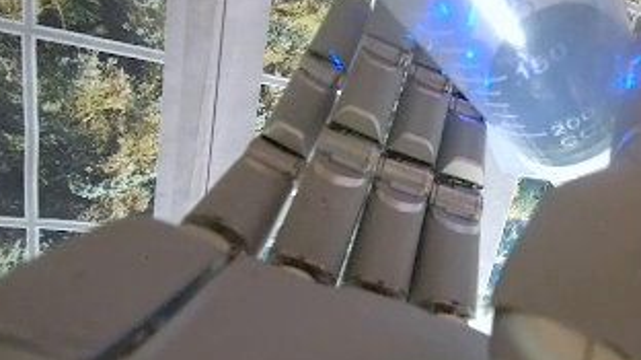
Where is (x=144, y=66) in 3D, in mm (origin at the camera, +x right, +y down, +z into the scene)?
(-177, -111, 553)

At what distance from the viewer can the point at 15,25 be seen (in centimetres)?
53.1

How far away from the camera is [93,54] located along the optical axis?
54.6cm

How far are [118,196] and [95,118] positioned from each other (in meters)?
0.086

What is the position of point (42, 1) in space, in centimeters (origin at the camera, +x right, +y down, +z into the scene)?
(-25.6, -15.9, 52.4)

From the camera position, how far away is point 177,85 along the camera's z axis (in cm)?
56.3

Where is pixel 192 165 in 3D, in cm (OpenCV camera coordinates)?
(-14.2, -1.6, 59.7)

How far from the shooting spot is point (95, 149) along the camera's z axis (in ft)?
1.910

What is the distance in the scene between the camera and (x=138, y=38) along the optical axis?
54.3 cm

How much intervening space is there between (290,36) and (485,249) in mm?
406

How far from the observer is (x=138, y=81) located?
0.559m

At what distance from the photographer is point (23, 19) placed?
529 mm

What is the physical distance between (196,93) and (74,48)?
4.49 inches

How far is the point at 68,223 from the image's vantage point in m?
0.608

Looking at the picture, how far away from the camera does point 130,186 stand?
60.0 cm

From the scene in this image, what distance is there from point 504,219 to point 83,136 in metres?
0.545
